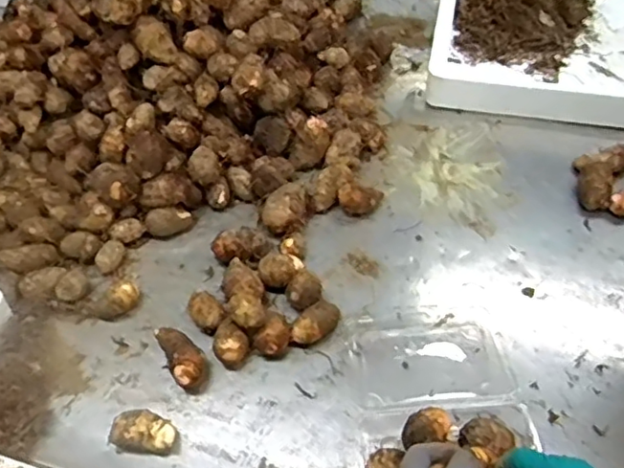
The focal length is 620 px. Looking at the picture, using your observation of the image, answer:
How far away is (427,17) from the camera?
1.108 meters

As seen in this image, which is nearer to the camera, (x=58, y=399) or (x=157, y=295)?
(x=58, y=399)

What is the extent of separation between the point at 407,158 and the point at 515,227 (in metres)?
0.190

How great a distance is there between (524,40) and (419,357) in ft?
1.921

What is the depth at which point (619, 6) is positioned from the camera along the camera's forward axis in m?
1.037

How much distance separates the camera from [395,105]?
1.002 metres

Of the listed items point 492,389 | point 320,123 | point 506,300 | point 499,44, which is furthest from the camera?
point 499,44

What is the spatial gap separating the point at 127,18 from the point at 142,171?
20.0 centimetres

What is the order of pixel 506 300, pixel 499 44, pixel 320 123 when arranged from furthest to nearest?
pixel 499 44 > pixel 320 123 > pixel 506 300

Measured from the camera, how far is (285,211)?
2.648 feet

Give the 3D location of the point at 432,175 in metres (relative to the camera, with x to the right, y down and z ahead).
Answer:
(0.173, -0.084, 0.890)

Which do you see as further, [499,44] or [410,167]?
[499,44]

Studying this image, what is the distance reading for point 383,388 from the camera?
0.695 meters

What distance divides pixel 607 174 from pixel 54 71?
0.779 meters

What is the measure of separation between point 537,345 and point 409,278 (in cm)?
17.0

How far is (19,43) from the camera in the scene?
92.4 cm

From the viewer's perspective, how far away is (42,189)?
2.880ft

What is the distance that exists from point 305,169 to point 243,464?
1.413 ft

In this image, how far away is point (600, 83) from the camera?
94.4cm

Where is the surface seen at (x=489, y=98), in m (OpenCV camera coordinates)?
(0.270, -0.207, 0.938)

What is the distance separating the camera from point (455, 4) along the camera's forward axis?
1.057 m

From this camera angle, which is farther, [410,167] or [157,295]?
[410,167]

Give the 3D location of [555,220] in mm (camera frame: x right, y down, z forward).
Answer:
(323, -18, 819)
